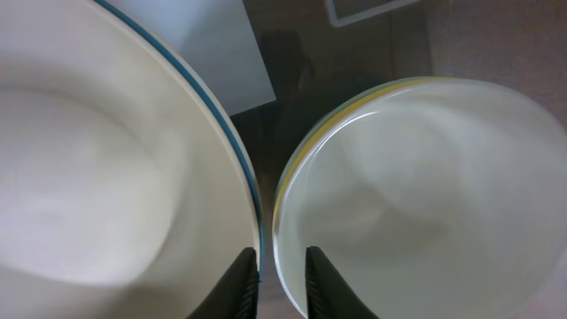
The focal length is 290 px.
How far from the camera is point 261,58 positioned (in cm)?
15.1

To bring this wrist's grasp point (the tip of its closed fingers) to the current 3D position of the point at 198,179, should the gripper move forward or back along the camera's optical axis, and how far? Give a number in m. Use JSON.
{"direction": "forward", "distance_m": 0.033}

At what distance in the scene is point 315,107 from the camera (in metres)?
0.161

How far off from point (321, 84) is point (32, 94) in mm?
134

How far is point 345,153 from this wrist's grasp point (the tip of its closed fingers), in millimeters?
69

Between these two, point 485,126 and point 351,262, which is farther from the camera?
point 351,262

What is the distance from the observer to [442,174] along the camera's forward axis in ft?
0.472

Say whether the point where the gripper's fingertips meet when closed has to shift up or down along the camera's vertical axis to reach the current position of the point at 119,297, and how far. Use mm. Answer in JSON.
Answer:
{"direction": "down", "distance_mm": 43}

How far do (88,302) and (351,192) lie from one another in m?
0.157

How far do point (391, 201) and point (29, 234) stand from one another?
0.189m

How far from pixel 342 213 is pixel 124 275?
125mm

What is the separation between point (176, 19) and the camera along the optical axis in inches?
5.61

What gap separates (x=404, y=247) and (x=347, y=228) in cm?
3.2

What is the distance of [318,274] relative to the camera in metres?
0.073

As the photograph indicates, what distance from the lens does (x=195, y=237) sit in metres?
0.141

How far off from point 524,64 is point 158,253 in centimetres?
23.1

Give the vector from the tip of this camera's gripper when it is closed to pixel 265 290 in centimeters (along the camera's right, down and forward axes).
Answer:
(-1.3, 5.6, 10.2)

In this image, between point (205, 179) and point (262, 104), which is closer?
point (205, 179)

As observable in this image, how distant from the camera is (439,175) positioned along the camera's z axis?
0.145 meters

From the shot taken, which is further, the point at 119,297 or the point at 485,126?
the point at 119,297

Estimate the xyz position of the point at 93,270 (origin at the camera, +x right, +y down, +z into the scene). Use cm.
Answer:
(-10.6, 6.1, 15.8)

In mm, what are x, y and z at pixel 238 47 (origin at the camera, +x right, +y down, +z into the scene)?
(-24, -58, 149)

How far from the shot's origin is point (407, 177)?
0.487 ft

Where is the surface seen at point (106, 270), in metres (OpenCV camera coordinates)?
(-0.099, 0.061, 0.158)

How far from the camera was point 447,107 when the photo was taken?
12.8cm
